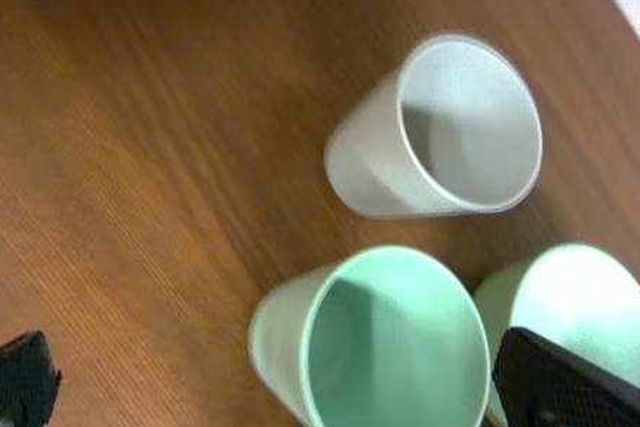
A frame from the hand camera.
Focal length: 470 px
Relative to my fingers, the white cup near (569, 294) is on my right.
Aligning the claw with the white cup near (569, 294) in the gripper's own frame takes 18.4 cm to the right and 11.6 cm down.
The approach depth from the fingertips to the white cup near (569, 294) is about 16.4 cm.
